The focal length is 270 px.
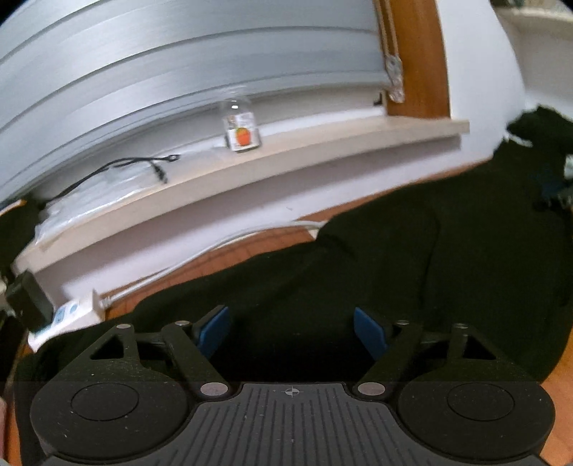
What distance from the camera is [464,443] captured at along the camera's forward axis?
3.3cm

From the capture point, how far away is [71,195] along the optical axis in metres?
0.275

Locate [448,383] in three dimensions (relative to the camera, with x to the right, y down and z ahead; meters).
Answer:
(0.039, 0.035, 0.053)

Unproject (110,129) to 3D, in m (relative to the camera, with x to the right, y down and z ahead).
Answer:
(-0.244, -0.154, 0.274)

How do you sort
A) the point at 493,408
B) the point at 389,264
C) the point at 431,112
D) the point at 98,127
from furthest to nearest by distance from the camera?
the point at 431,112 → the point at 98,127 → the point at 389,264 → the point at 493,408

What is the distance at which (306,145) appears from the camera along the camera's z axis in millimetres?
308

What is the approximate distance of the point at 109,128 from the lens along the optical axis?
272 mm

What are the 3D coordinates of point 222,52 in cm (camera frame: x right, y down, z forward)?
(-9.8, -26.8, 29.5)

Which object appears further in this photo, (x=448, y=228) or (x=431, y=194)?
(x=431, y=194)

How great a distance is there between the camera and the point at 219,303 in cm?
20.6

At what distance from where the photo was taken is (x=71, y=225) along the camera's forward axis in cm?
22.2

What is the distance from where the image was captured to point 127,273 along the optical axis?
0.309 meters

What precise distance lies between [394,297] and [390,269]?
0.032 meters

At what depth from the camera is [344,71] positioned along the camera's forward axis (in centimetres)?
38.0

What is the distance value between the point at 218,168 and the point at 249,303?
0.156 metres

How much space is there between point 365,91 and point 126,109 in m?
0.413

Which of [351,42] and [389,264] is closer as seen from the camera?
[389,264]

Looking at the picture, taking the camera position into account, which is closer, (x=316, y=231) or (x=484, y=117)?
(x=316, y=231)

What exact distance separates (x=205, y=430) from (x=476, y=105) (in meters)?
0.715

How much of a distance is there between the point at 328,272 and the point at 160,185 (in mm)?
201

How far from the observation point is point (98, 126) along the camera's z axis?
10.37 inches

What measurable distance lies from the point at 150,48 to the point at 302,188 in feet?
0.989

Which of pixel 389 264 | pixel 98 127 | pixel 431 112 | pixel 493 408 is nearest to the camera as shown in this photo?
pixel 493 408
